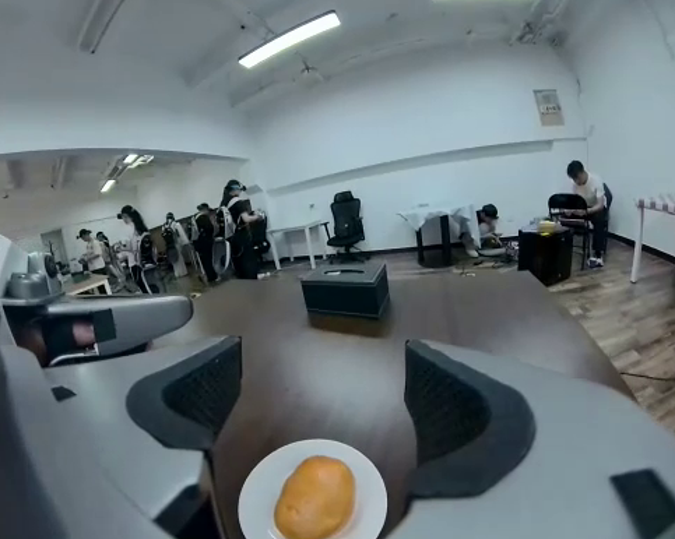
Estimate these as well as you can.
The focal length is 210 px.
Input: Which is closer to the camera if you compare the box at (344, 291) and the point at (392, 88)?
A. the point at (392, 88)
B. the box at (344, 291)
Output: B. the box at (344, 291)
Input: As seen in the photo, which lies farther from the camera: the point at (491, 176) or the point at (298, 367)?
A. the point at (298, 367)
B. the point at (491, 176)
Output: B. the point at (491, 176)
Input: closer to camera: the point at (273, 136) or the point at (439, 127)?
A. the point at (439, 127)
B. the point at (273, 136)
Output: A. the point at (439, 127)
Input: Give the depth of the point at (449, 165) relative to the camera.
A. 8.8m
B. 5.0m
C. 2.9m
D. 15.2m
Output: C. 2.9m
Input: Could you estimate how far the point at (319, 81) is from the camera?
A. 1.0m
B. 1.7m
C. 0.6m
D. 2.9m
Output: D. 2.9m
